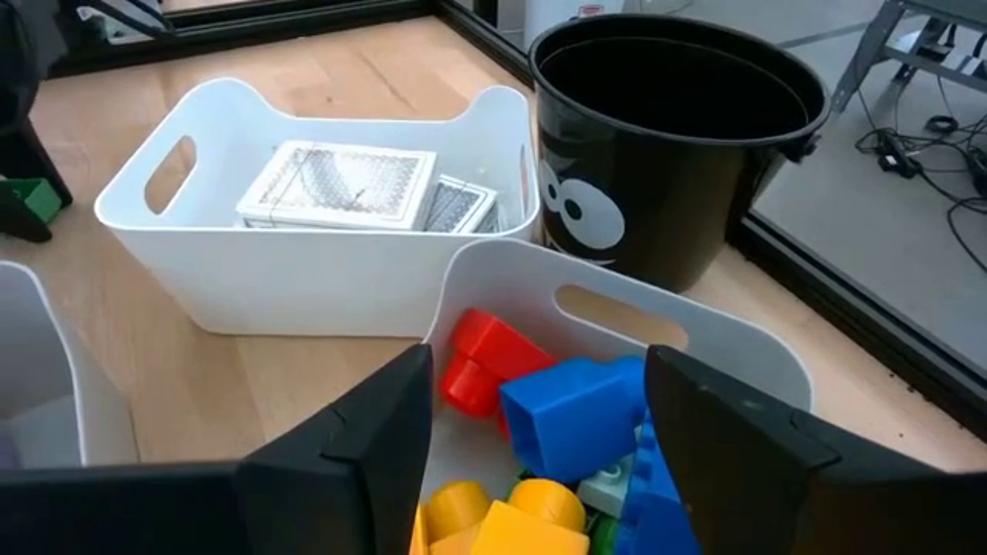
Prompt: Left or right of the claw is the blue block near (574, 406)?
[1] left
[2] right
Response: 2

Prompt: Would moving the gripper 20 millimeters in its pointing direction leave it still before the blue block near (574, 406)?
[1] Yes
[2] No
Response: 1

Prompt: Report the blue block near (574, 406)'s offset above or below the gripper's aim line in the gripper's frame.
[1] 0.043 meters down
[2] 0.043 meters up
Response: 1

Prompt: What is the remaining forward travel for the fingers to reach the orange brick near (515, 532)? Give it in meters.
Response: 0.011 meters.

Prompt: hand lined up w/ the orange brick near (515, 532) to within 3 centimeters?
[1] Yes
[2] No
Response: 2

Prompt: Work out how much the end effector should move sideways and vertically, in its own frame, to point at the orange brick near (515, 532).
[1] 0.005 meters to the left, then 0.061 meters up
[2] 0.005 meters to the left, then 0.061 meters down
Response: 2

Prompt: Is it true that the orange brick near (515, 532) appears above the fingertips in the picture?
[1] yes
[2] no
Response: 2

